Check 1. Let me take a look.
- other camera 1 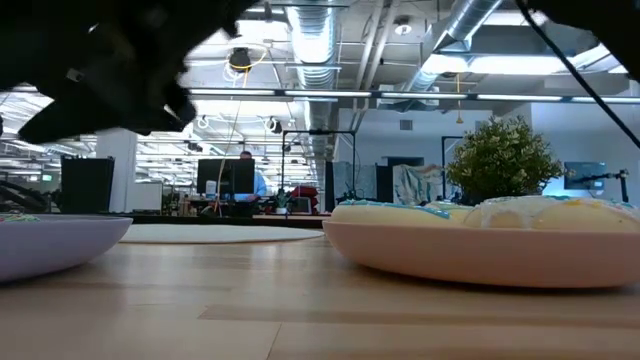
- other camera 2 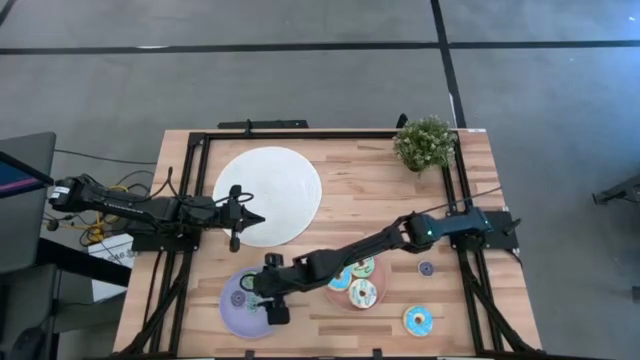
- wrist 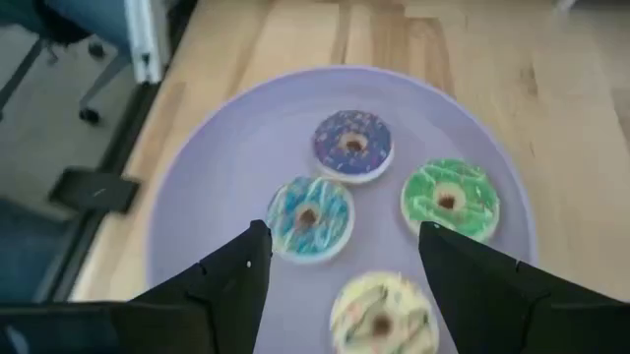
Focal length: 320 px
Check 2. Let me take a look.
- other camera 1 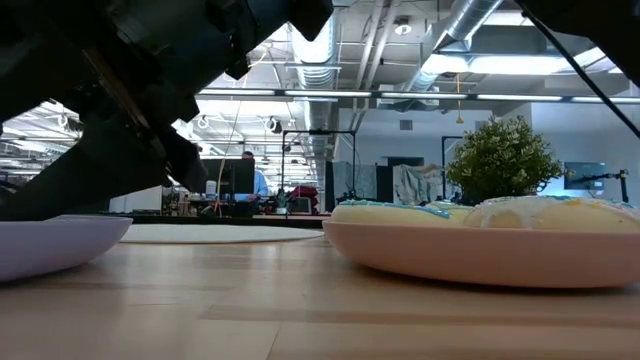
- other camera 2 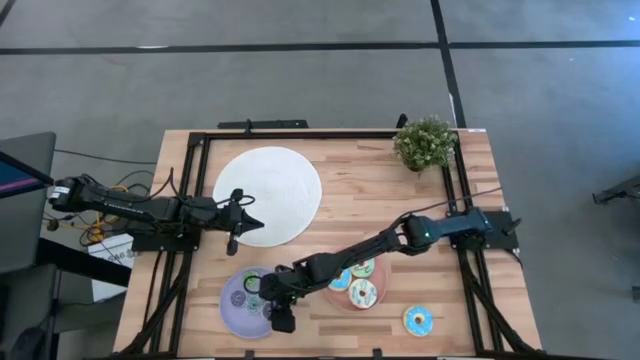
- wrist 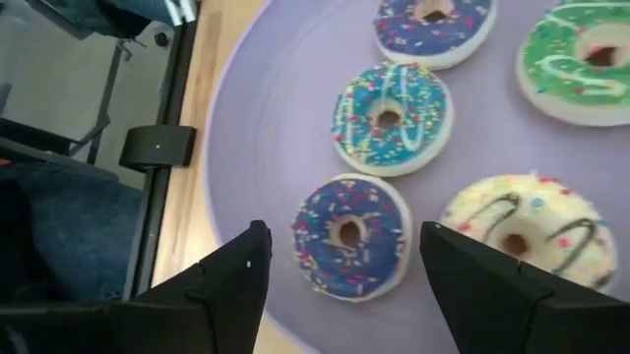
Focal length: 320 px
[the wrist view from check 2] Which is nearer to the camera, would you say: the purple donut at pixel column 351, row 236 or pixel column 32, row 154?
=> purple donut at pixel column 351, row 236
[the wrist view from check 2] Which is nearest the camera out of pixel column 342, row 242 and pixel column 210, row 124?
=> pixel column 342, row 242
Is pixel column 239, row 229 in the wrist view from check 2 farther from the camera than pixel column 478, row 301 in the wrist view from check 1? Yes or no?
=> yes
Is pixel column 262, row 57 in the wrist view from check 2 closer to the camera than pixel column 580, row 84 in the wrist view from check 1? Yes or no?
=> yes
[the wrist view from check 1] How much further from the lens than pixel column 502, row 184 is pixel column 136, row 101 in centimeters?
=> 8.1
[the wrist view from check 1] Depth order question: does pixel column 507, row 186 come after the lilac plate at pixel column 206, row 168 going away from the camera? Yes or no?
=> no
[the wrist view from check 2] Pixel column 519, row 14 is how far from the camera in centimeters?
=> 12.1
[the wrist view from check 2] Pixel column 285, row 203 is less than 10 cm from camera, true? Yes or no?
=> no
